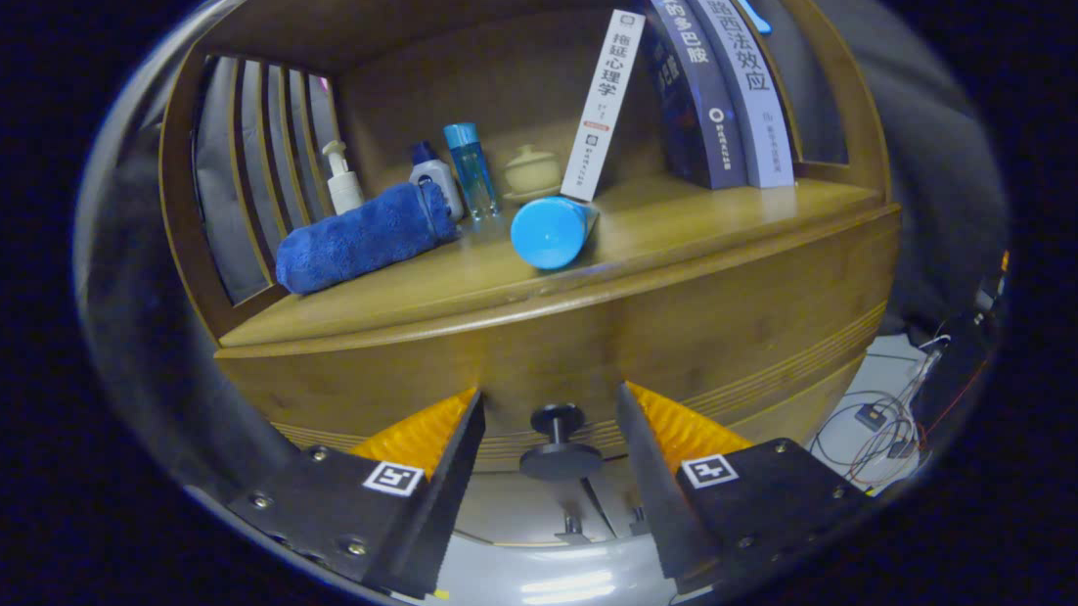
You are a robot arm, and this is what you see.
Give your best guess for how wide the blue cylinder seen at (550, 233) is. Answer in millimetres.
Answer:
Looks like 34 millimetres.
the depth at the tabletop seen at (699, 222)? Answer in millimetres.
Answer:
Close to 163 millimetres.
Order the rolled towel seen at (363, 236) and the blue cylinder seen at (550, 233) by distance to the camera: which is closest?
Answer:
Looks like the blue cylinder.
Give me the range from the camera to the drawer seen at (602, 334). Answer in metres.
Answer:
Depth: 0.136 metres.
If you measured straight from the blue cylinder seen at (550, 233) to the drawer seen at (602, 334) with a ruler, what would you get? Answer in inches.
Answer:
2.2 inches or so.
